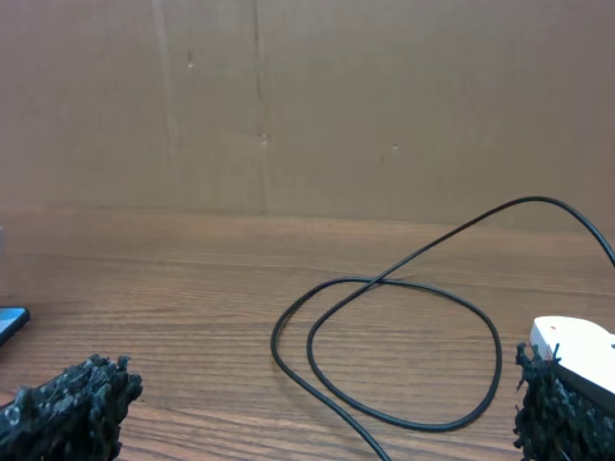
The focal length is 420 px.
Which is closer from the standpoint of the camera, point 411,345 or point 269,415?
point 269,415

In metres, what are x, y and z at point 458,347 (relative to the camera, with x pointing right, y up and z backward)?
(0.137, -0.106, -0.370)

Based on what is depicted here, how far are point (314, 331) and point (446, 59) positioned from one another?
383 millimetres

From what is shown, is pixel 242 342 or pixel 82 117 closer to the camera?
pixel 242 342

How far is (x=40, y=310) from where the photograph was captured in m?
0.446

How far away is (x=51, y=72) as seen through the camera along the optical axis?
0.635 meters

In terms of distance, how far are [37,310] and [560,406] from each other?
0.495 meters

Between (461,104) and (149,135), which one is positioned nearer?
(461,104)

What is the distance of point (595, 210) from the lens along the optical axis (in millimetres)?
565

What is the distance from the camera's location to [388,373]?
34.5 cm

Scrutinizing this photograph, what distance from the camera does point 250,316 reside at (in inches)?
16.61

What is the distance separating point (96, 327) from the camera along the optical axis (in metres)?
0.417

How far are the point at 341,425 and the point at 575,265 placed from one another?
1.213 ft

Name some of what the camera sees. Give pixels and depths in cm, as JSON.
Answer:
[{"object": "socket", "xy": [596, 359], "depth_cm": 27.3}, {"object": "cardboard wall", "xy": [333, 104], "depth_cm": 57.7}]

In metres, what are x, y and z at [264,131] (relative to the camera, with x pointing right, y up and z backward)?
(-0.061, 0.145, -0.611)

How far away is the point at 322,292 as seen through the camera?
1.501 feet

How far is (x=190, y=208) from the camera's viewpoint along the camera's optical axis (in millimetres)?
680

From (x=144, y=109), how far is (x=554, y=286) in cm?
60.2
